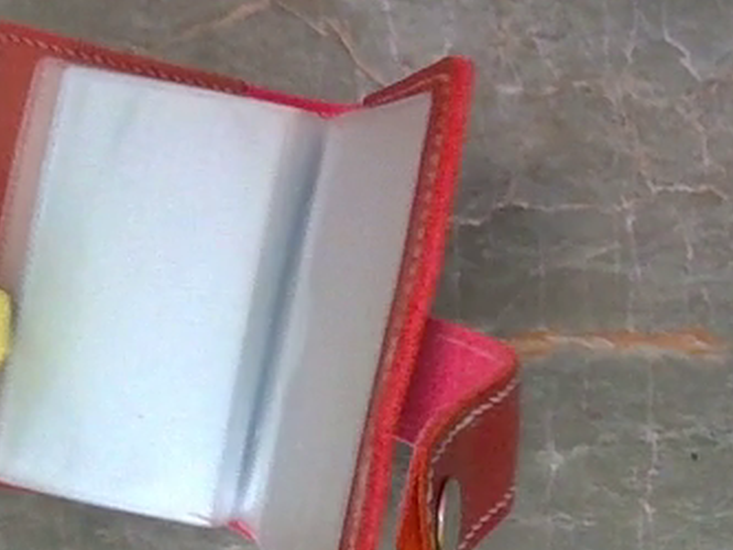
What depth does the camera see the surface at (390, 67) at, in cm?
The z-distance from the camera to the surface at (390, 67) is 20.2 cm.
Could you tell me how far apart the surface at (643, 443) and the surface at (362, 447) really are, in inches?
Going straight from the surface at (643, 443) to the surface at (362, 447) covers 2.6 in.
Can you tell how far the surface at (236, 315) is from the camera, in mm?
The surface at (236, 315) lies at roughly 196 mm from the camera.
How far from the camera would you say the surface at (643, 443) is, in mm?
The range from the camera to the surface at (643, 443) is 175 mm.
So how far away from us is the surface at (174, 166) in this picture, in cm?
The distance from the camera to the surface at (174, 166) is 19.7 cm.
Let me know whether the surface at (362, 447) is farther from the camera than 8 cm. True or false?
true
